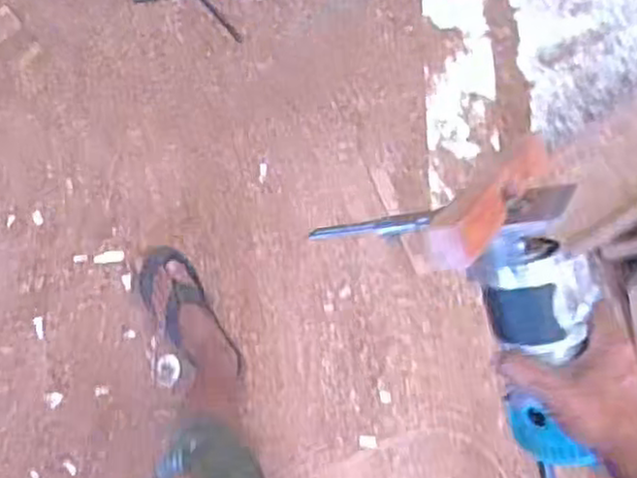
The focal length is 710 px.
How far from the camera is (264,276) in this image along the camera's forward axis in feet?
4.805

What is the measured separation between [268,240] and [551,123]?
67.5 cm

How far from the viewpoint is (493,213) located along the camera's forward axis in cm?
156.8

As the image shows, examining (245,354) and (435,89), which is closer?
(245,354)

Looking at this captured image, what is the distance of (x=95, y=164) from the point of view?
1.466m

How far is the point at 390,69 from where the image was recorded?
1.629 metres

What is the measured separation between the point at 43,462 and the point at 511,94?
1.264 meters

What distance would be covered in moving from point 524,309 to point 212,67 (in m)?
1.144

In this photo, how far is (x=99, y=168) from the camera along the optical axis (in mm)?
1465

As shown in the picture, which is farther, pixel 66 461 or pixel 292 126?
pixel 292 126

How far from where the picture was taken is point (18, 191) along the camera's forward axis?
142.7 cm

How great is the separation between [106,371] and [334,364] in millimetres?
451

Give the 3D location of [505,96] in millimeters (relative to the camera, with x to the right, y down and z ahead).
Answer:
(414, -326, 1668)

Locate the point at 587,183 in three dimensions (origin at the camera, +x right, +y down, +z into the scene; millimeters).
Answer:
(500, -110, 1440)

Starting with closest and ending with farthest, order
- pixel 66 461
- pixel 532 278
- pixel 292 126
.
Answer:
1. pixel 532 278
2. pixel 66 461
3. pixel 292 126

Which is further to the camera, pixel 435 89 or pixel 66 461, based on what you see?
pixel 435 89

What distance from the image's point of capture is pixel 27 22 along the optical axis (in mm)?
1489

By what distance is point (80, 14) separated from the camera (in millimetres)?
1521

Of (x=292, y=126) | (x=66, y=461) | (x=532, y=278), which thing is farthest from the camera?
(x=292, y=126)

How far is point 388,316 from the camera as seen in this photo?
148.0cm

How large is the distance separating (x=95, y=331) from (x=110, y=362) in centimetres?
6.7

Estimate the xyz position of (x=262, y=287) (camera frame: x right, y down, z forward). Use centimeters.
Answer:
(-11.9, 9.7, 146.0)

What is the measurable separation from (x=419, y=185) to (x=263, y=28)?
1.638ft
